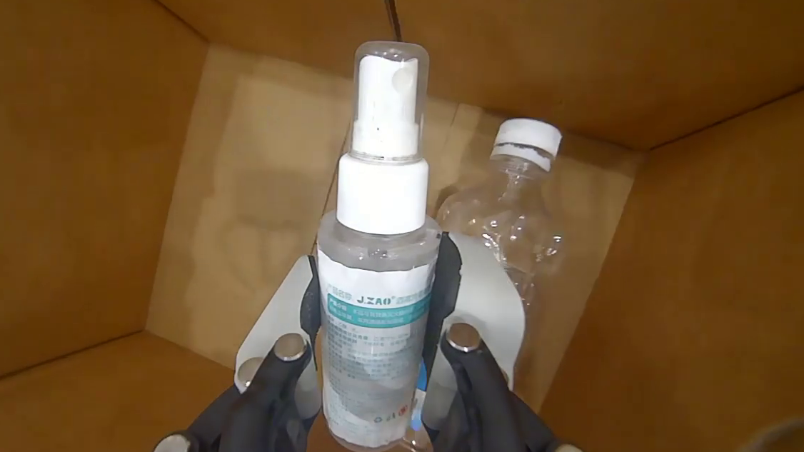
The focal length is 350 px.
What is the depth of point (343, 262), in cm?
9.2
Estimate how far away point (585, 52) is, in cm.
12.0
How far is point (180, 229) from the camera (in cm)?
24.7
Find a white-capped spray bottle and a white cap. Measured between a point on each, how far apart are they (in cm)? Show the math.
White-capped spray bottle: pixel (378, 244), depth ≈ 9.1 cm
White cap: pixel (527, 139), depth ≈ 15.4 cm
Difference across the image ≈ 8.6 cm
Depth difference = 15.4 - 9.1 = 6.3 cm
Total distance = √(difference across the image² + depth difference²) = √(8.6² + 6.3²) = 10.7 cm
